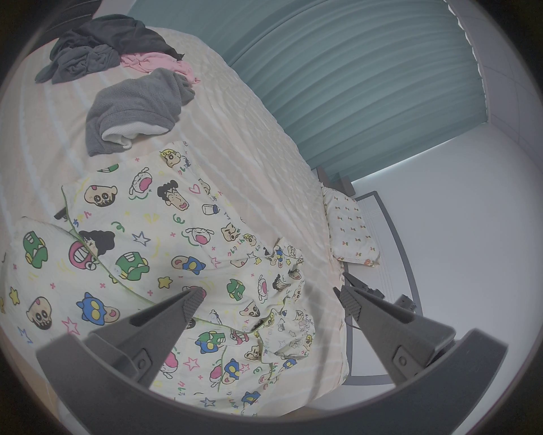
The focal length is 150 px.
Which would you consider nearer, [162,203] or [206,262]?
[162,203]

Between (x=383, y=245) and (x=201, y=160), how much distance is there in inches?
47.18

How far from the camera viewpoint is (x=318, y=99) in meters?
1.026

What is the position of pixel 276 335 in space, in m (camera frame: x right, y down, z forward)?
(0.014, 0.286, 0.297)

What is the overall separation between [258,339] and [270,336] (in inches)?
1.70

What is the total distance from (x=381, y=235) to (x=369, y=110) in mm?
1105

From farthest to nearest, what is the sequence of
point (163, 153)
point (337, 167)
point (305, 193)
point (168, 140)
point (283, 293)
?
1. point (337, 167)
2. point (305, 193)
3. point (283, 293)
4. point (168, 140)
5. point (163, 153)

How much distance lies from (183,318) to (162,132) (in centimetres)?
34.9

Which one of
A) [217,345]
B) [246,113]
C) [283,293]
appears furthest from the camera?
[246,113]

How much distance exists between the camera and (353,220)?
3.385ft

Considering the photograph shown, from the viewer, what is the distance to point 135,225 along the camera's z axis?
0.171 m

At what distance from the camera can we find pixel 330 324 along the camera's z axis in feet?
1.782

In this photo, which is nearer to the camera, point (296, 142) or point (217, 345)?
point (217, 345)

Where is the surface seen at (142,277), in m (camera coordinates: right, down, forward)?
(-0.183, 0.086, 0.158)

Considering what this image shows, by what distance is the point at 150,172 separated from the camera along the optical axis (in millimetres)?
203

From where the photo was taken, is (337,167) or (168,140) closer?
(168,140)

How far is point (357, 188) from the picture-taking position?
1426 millimetres

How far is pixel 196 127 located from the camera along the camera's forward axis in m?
0.339

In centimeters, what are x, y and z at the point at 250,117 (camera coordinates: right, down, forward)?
(-10.1, -50.1, 64.3)

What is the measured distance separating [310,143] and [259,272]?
1405 millimetres

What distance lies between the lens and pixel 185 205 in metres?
0.245

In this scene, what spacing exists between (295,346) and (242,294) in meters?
0.221

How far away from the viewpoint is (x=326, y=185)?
141.5 cm
